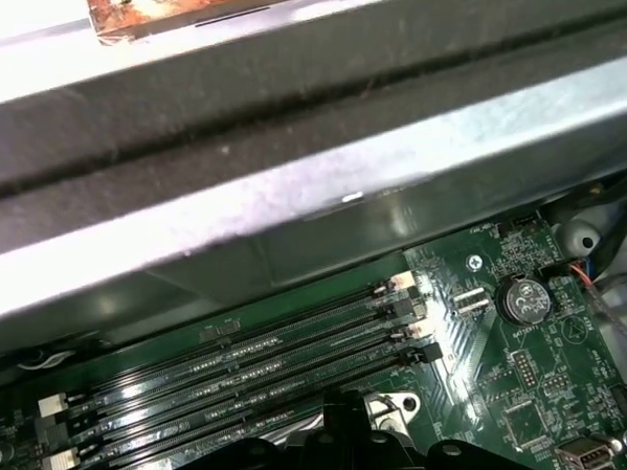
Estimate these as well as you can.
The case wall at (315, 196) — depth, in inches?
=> 1.5 in
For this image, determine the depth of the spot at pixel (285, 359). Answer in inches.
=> 6.9 in
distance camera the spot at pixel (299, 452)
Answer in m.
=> 0.092 m
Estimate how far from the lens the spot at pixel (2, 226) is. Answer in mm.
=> 36 mm
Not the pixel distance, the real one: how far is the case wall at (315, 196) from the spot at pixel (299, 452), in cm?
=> 7.5 cm
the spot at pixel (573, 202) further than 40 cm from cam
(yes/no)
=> no
